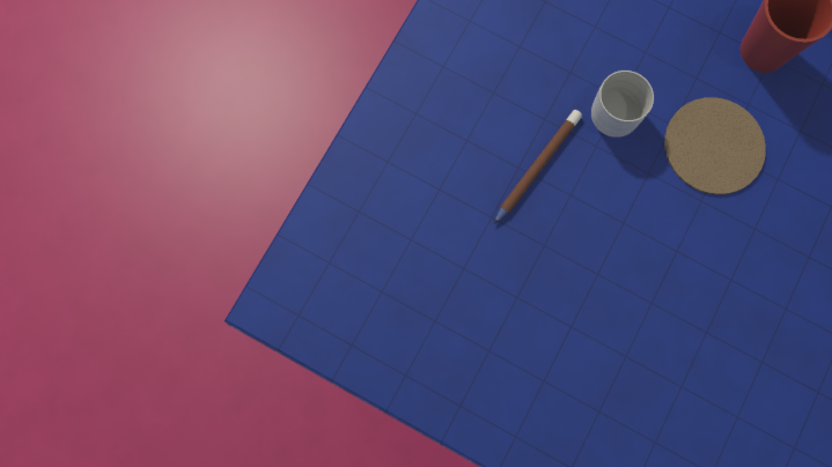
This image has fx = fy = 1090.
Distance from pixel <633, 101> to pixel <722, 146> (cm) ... 9.8 centimetres
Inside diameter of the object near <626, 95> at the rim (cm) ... 5.0 centimetres
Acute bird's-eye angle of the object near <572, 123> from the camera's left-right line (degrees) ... 53 degrees
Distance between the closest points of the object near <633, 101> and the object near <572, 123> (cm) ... 1.0 centimetres
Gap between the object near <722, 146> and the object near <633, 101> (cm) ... 2.8 centimetres
